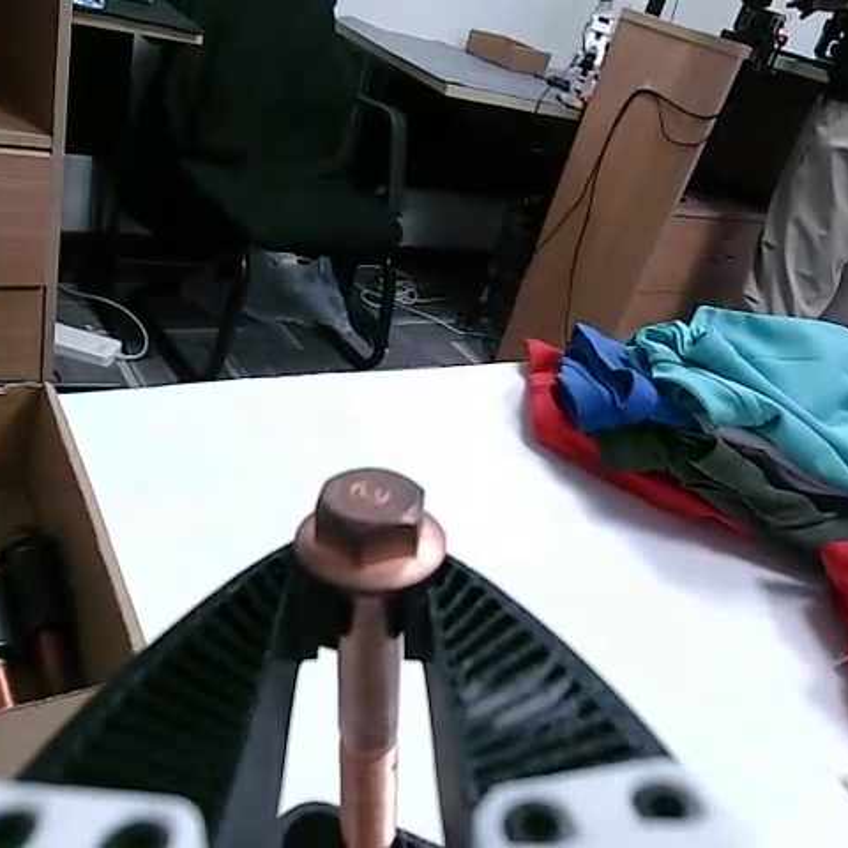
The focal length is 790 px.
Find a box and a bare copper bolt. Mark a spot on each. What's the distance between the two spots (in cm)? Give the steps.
Box: at (495, 48), depth ≈ 266.2 cm
Bare copper bolt: at (370, 539), depth ≈ 11.8 cm
Difference in the image plane ≈ 130.4 cm
Depth difference = 266.2 - 11.8 = 254.4 cm
Straight-line distance = √(difference in the image plane² + depth difference²) = √(130.4² + 254.4²) = 285.9 cm
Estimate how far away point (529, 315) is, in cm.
227.4
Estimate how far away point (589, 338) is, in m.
0.545
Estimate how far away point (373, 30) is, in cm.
237.9
